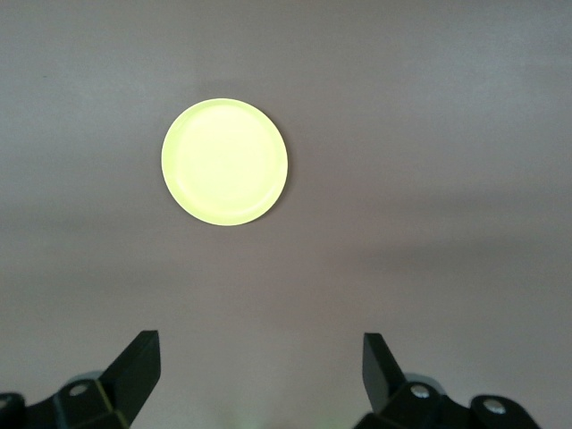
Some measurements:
Does point column 239, row 384 or point column 225, row 150 sit farther from the camera? point column 239, row 384
Which one is closer up, point column 220, row 401 or point column 322, row 210? point column 322, row 210
If I drew a straight line from point column 413, row 121 to point column 225, row 150, how long would it be? 27.7 cm
Find out if point column 196, row 31 is farther than 90 cm from the camera
True or false? false
What's the depth of point column 500, row 339 in this frame? 57.7 cm
Guess how far point column 413, row 121 is from the lens. 49.9 cm
How far do you reckon point column 196, row 31 is from point column 220, row 401? 60.4 cm
